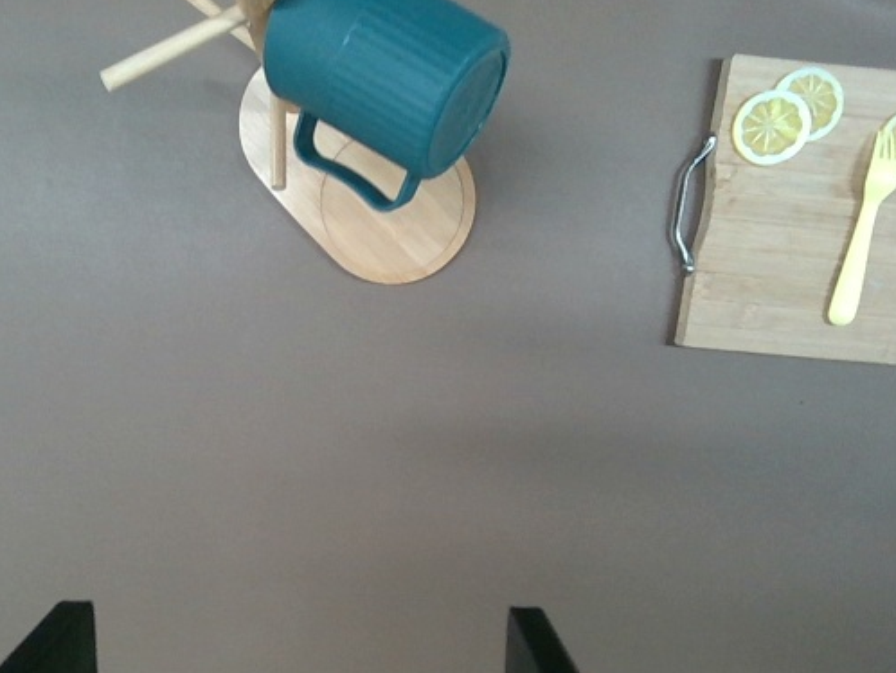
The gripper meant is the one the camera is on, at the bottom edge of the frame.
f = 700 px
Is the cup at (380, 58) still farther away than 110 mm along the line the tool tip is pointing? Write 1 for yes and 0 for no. 1
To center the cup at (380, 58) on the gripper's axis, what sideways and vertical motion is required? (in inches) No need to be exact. right 1 in; up 8 in
